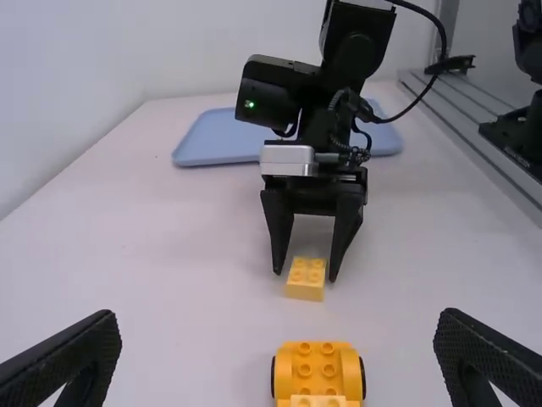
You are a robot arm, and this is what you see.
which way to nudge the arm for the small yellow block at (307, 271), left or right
right

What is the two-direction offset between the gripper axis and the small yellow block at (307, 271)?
right 2.6 centimeters, then down 11.2 centimeters

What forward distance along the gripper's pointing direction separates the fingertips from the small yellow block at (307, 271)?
about 17.3 centimeters

